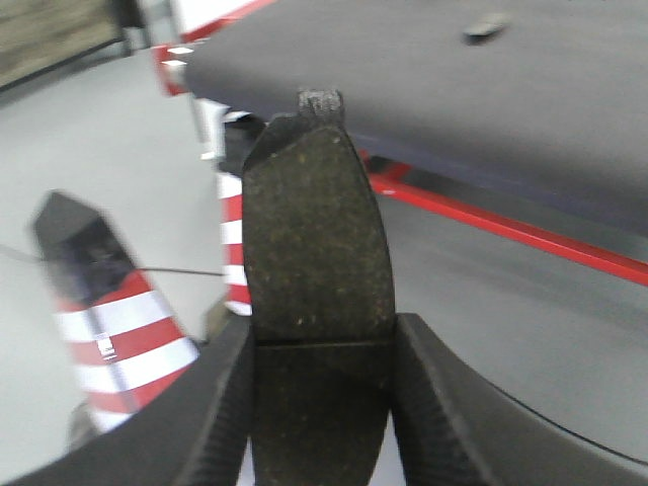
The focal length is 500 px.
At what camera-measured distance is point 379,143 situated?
0.74m

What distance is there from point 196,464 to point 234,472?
3.0 cm

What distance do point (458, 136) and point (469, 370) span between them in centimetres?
61.1

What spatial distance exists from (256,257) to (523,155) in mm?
584

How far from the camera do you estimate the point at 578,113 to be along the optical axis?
0.65 metres

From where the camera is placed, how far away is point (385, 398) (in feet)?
0.40

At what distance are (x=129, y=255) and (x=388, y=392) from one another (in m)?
0.81

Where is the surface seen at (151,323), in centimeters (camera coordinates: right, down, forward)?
(-32.7, 18.3, 95.2)

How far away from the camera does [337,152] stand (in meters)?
0.12

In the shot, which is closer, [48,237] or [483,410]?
[483,410]

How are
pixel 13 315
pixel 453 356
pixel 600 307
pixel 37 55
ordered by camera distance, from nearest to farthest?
1. pixel 453 356
2. pixel 600 307
3. pixel 13 315
4. pixel 37 55

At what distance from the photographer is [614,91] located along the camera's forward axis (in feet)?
2.23

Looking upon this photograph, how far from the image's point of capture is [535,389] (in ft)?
4.08

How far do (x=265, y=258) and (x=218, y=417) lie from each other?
43 mm

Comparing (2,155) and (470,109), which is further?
(2,155)

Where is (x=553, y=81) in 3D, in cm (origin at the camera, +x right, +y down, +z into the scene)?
(32.3, -20.6, 71.4)

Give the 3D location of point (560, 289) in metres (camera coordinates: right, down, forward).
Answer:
(0.690, 0.182, 1.478)

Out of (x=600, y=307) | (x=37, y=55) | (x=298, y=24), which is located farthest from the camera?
(x=37, y=55)

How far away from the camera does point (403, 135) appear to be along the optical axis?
0.71 meters

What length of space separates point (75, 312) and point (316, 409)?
0.86 meters

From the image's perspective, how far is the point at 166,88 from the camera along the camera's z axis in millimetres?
981

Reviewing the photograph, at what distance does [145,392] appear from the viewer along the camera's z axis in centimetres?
98.7

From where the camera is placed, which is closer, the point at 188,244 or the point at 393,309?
the point at 393,309
